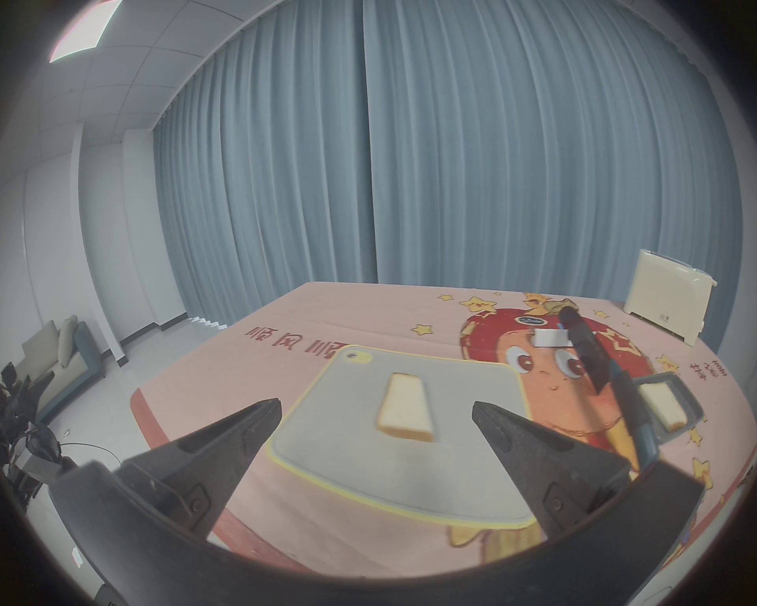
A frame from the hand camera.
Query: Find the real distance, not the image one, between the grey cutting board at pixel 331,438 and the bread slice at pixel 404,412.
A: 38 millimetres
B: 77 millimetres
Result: B
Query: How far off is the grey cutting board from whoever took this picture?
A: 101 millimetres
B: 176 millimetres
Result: B
